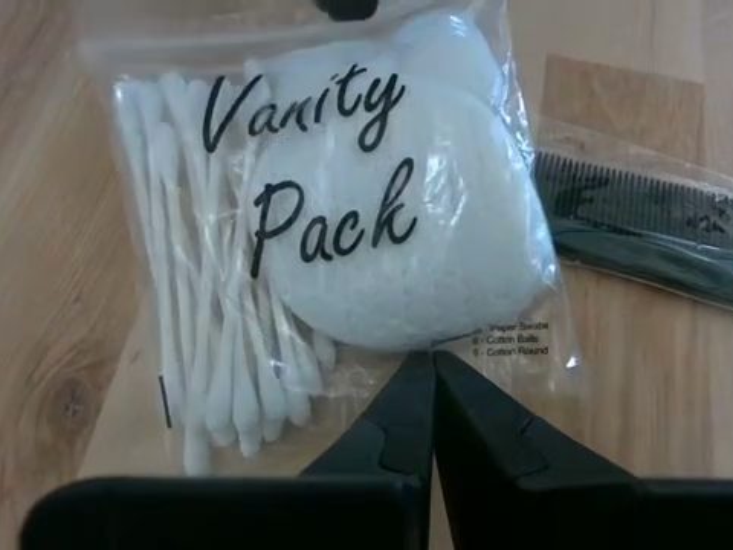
Which one is more in the foreground, pixel 538,28 or pixel 443,174?
[1] pixel 443,174
[2] pixel 538,28

[1]

Report the point-to-point distance between pixel 597,430 and pixel 492,176.
[1] 176mm
[2] 59mm
[3] 85mm
[4] 122mm

[2]

Please verify whether the lens is less than 50mm from pixel 677,280.
[1] Yes
[2] No

[2]

What's the range from the camera to pixel 492,176?
[1] 99mm
[2] 56mm

[1]

What's the range from the camera to pixel 597,430?
[1] 104mm
[2] 162mm

[1]

